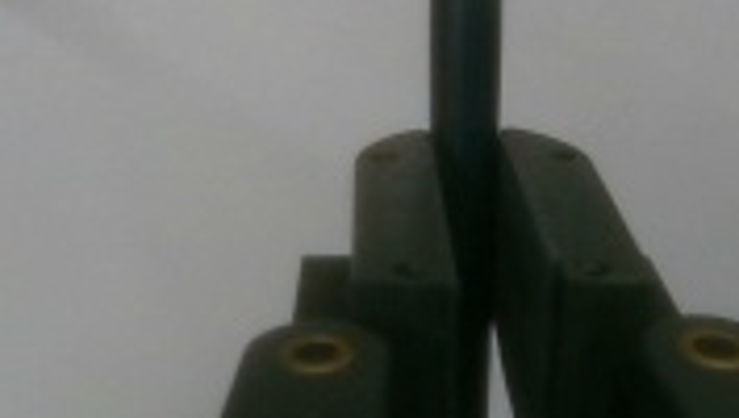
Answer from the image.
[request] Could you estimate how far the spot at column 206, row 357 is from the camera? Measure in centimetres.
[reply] 19.5 centimetres
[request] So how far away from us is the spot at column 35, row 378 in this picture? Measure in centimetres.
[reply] 19.6 centimetres
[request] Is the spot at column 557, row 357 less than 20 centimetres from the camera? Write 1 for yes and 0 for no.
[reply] 1
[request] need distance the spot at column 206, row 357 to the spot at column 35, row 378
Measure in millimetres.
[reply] 37 millimetres
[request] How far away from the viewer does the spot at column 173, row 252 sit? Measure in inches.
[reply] 8.1 inches
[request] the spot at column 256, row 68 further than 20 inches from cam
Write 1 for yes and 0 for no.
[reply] 0
